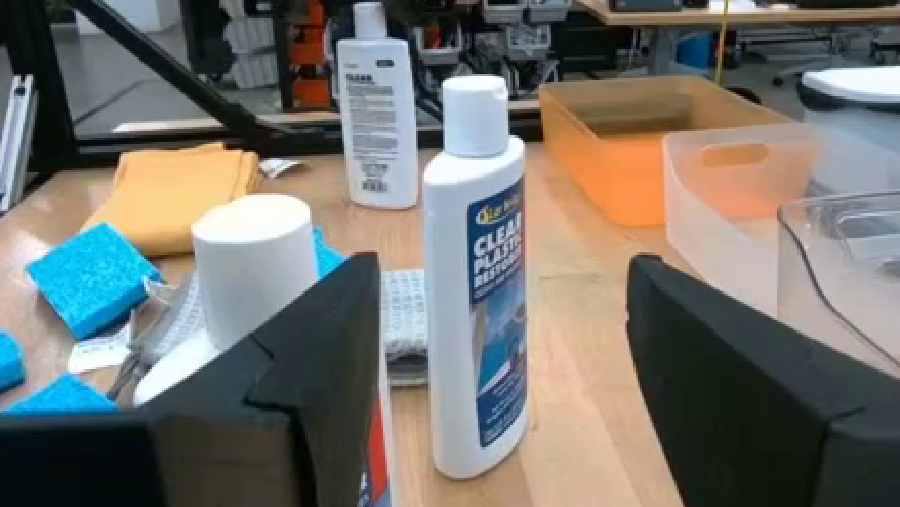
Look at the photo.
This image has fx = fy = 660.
<question>how long the white bottle seen at x=474, y=171 is?</question>
<answer>17.7cm.</answer>
<question>Quick check: how far is the bright blue sponge seen at x=68, y=397 from the white bottle seen at x=474, y=171?</question>
<answer>Best guess: 24.7cm.</answer>
<question>which is nearer, the white bottle seen at x=474, y=171 or the bright blue sponge seen at x=68, y=397</question>
<answer>The white bottle is closer to the camera.</answer>
